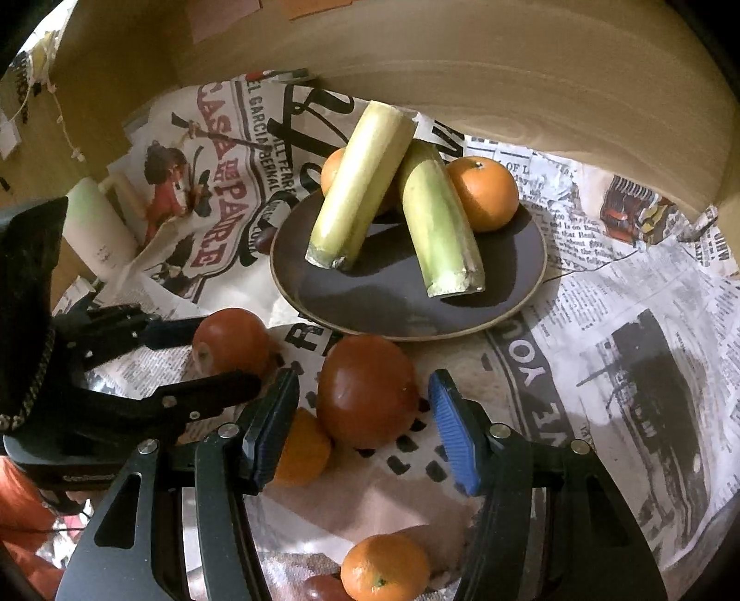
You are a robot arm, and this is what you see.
Find a small orange and give the pixel.
=> (301, 456)
Which has more distance from the camera: the spot at pixel (582, 283) or the spot at pixel (148, 150)?
=> The spot at pixel (148, 150).
Estimate the distance from the camera to the spot at pixel (212, 233). Give it in centimeters.
=> 26.3 cm.
